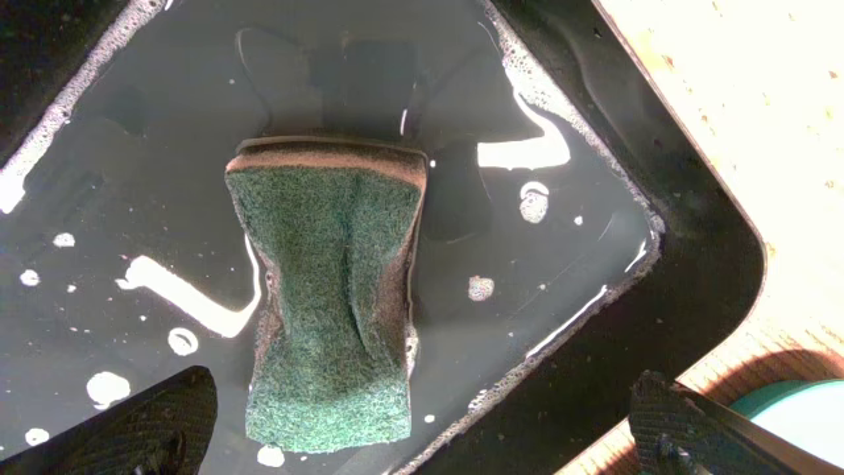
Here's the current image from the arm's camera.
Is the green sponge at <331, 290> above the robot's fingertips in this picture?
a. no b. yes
b. yes
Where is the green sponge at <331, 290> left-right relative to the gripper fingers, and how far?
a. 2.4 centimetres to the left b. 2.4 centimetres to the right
a. 2.4 centimetres to the left
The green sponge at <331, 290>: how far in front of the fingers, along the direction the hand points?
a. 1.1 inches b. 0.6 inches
a. 1.1 inches
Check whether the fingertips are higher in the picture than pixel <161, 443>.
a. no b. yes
b. yes
